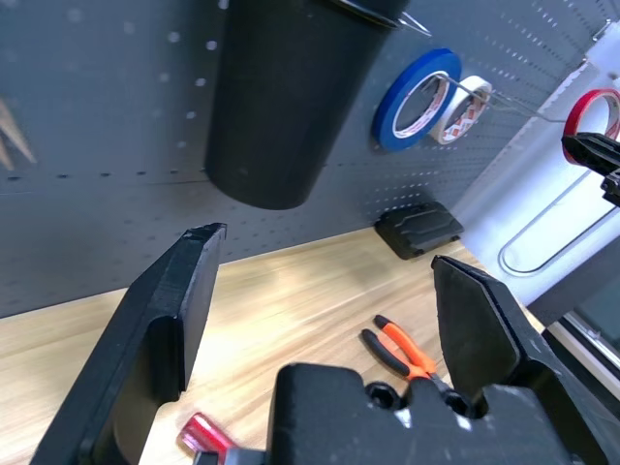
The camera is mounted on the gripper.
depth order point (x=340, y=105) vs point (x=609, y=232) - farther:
Point (x=609, y=232)
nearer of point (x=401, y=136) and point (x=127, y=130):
Point (x=127, y=130)
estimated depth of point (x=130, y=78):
8.7 inches
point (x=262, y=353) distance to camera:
14.8 inches
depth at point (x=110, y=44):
7.9 inches
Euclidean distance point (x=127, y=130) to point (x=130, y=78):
1.4 inches
